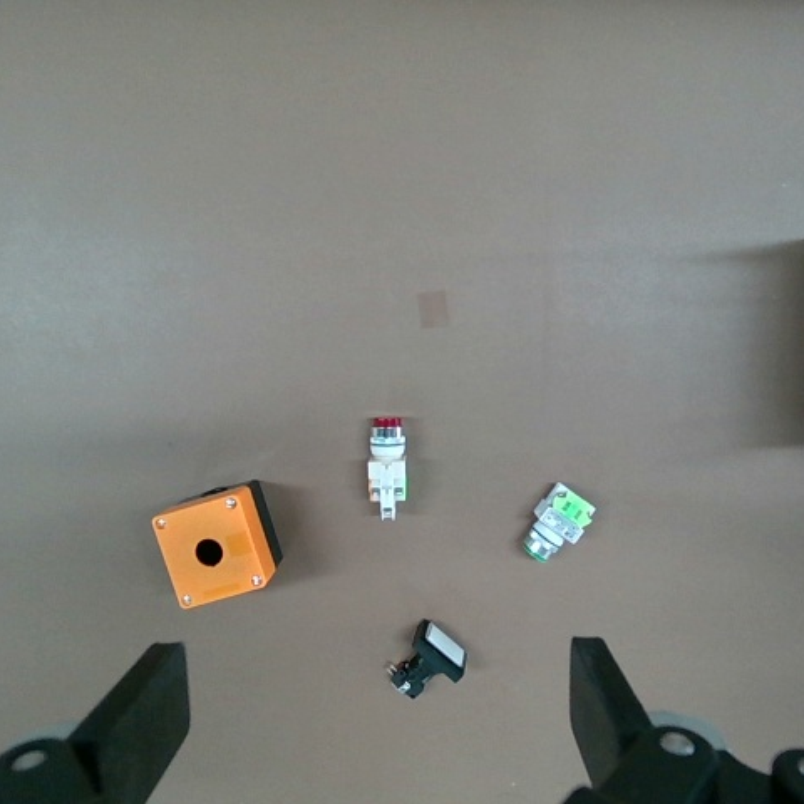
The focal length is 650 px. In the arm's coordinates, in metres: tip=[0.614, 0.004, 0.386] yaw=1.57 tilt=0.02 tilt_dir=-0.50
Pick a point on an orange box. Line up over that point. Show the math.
Orange box: pixel (220, 545)
Where the gripper would land: (416, 434)
Gap right in the picture ≈ -0.153 m
Gap up in the picture ≈ -0.074 m
Picture right, in the arm's axes = (cos(yaw), sin(yaw)) = (cos(1.57), sin(1.57)) = (0.001, 1.000)
Picture up, in the arm's axes = (-sin(yaw), cos(yaw)) = (-1.000, 0.001)
Move = gap right × picture right + gap up × picture up = -0.153 × (0.001, 1.000) + (-0.074) × (-1.000, 0.001) = (0.074, -0.153) m
Goal = tip + move = (0.614, 0.004) + (0.074, -0.153) = (0.688, -0.149) m
Length of the move = √(0.074² + (-0.153)²) = 0.170 m
Lined up before moving (within 0.02 m)? 0.170 ≥ 0.02, so no
